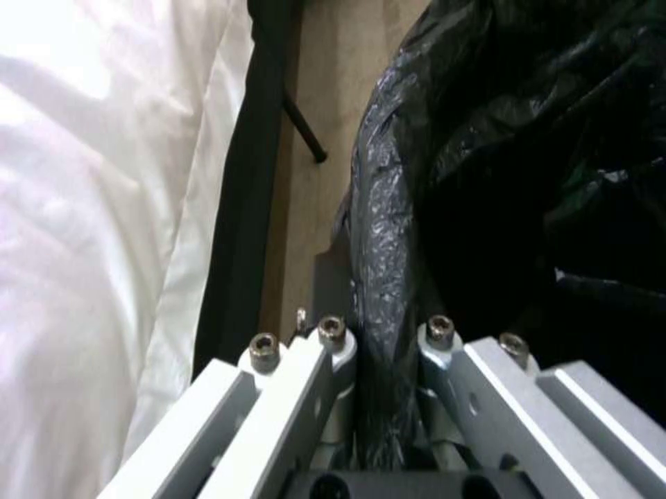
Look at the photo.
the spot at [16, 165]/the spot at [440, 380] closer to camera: the spot at [440, 380]
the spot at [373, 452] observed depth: 90 mm
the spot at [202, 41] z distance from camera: 363 mm
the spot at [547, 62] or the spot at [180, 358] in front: the spot at [547, 62]
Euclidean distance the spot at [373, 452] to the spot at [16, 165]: 228 mm
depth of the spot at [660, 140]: 163 mm
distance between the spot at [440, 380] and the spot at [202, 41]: 375 mm
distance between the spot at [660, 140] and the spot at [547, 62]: 65 mm
